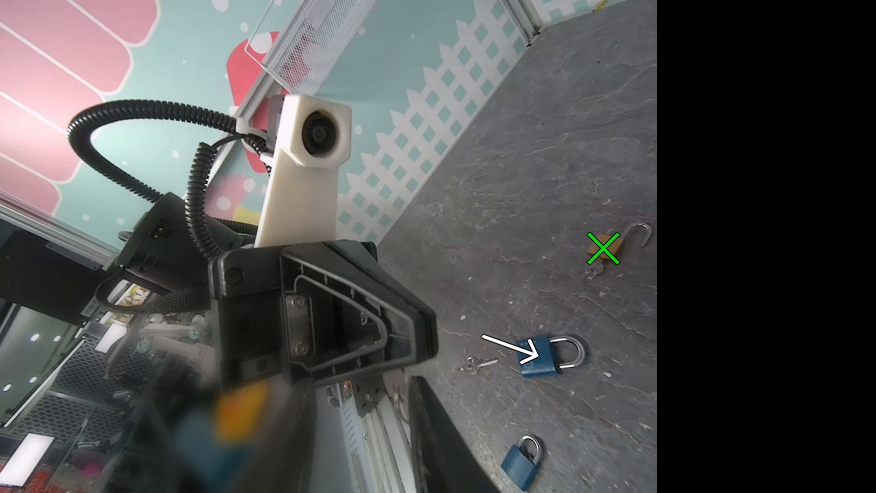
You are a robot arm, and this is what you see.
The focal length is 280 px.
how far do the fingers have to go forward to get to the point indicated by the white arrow About 149mm
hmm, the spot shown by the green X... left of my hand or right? Right
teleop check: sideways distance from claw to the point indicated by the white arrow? Right 189mm
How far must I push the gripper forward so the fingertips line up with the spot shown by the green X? About 202mm
